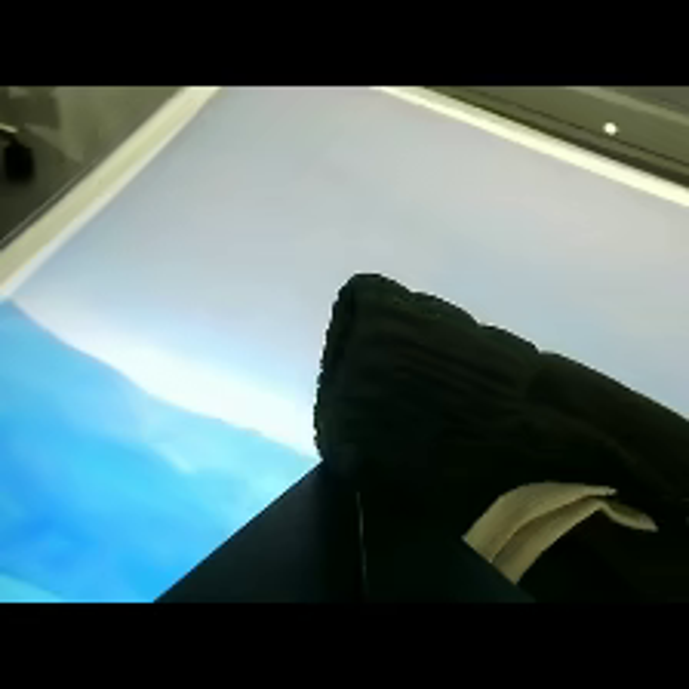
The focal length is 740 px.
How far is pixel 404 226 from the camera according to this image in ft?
1.704

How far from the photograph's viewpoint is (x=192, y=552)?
1.150ft

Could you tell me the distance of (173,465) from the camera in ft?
1.249

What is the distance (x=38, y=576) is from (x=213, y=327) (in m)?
0.172

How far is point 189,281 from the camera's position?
0.470m

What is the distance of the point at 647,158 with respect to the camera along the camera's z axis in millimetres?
600

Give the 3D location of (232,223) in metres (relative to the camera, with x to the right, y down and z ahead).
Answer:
(-0.062, -0.093, 0.510)

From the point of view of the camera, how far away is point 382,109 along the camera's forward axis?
0.618 m

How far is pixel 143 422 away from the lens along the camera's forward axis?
0.397 metres

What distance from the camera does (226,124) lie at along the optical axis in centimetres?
58.9

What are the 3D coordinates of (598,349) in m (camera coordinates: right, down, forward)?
(0.169, -0.005, 0.452)

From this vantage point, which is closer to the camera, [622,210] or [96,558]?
[96,558]

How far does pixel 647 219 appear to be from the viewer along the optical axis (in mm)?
541

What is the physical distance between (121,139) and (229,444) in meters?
0.296

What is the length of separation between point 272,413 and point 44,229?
0.216m

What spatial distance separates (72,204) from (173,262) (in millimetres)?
95

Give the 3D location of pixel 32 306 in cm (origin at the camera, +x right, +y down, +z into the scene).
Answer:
(-17.6, -3.1, 45.0)

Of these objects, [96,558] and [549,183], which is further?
[549,183]

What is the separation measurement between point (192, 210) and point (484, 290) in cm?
20.8

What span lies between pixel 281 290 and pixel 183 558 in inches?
7.36
